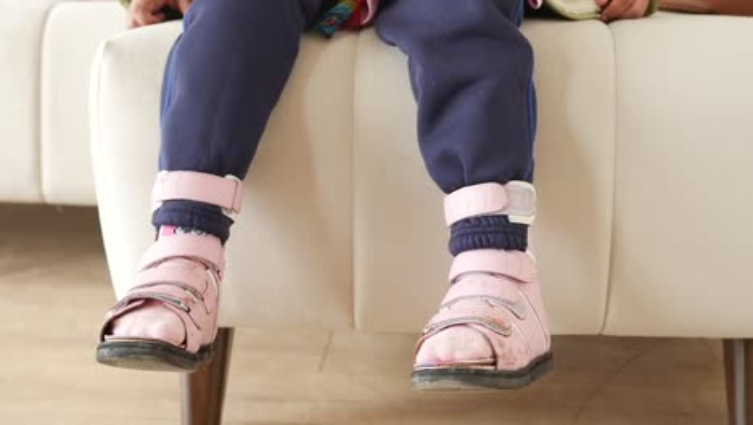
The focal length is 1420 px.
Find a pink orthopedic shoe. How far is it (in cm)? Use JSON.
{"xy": [488, 306], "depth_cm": 108.0}
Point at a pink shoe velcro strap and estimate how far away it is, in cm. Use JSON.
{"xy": [493, 202], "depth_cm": 110.0}
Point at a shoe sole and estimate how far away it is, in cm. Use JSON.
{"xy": [480, 377], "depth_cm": 104.6}
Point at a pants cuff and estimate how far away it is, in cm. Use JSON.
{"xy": [193, 218], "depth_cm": 110.4}
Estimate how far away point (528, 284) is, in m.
1.112
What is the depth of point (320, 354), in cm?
145.1
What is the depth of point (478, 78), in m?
1.132
